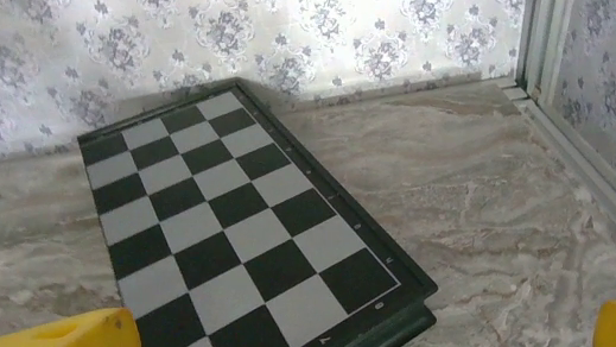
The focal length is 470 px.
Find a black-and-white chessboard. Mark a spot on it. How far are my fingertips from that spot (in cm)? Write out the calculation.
Where the fingertips would meet: at (367, 328), depth ≈ 9.3 cm
Black-and-white chessboard: at (232, 247), depth ≈ 34.1 cm
Ahead = object depth − fingertip depth = 34.1 − 9.3 = 24.8 cm
Right of the fingertips ≈ -9.7 cm
Down from the fingertips ≈ 3.5 cm
Total distance = √(ahead² + right² + down²) = √(24.8² + (-9.7)² + 3.5²) = 26.9 cm
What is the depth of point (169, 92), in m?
0.538
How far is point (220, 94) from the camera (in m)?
0.518
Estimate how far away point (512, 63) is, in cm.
60.9
